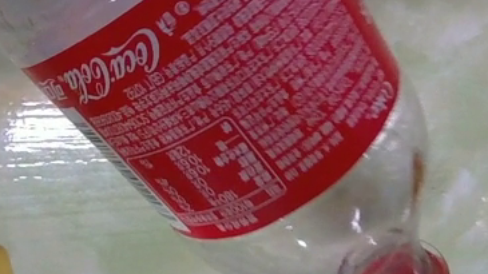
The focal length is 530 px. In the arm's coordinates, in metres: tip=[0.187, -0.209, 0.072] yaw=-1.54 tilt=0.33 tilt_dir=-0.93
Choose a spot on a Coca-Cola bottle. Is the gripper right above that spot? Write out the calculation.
Coca-Cola bottle: pixel (227, 104)
Going straight down, the gripper lands at: (216, 116)
Offset right in the image ≈ -0.008 m (measured in the arm's xy plane; from this camera angle, the point appears right of the landing spot)
Offset up in the image ≈ 0.028 m
Image right, in the arm's axes = (cos(yaw), sin(yaw)) = (cos(-1.54), sin(-1.54)) = (0.031, -1.000)
Image up, in the arm's axes = (-sin(yaw), cos(yaw)) = (1.000, 0.031)
Move = offset right × image right + offset up × image up = -0.008 × (0.031, -1.000) + 0.028 × (1.000, 0.031) = (0.028, 0.009) m
Target = tip + move = (0.187, -0.209) + (0.028, 0.009) = (0.215, -0.200) m
Length of the move = √(0.028² + 0.009²) = 0.029 m
Lined up (within 0.02 m)? 0.029 ≥ 0.02, so no
